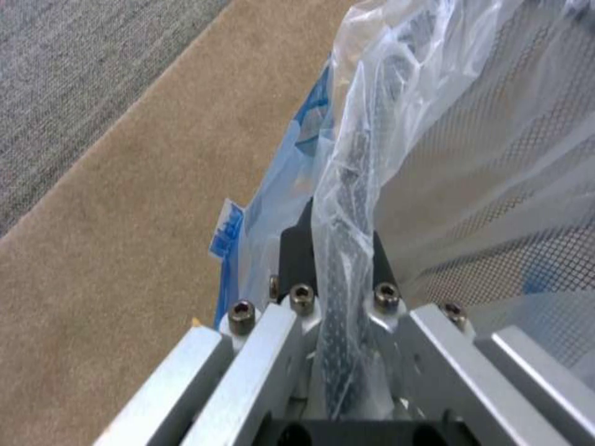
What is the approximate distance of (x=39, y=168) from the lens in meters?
0.42

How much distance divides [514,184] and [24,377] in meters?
0.52

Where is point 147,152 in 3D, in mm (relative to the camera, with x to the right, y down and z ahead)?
(-235, -86, 465)

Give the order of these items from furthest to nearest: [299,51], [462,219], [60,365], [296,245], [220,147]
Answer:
[299,51], [220,147], [60,365], [462,219], [296,245]

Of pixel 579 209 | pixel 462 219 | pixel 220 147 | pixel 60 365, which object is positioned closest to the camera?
pixel 579 209

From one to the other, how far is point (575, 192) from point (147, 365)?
1.479ft

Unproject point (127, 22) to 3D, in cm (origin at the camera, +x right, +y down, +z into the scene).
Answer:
(-29.7, -26.4, 51.6)

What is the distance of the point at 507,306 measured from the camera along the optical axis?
21.0 cm

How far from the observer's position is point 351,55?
13.8cm

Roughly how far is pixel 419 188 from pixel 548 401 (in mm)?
167

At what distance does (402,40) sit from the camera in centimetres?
12.3

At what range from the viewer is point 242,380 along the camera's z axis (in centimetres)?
6.9

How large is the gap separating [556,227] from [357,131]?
0.16 metres

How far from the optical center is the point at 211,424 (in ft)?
0.20

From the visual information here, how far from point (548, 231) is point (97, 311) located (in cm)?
47.7

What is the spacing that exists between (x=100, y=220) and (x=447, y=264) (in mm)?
439

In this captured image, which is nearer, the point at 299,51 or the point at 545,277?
the point at 545,277

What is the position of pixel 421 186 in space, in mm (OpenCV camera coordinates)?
(90, -21, 221)

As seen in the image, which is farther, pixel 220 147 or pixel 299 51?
pixel 299 51

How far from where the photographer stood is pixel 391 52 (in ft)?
0.40

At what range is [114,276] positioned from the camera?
0.41 meters

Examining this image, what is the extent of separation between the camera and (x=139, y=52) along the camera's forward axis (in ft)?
1.67

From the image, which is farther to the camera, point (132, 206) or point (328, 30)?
point (328, 30)
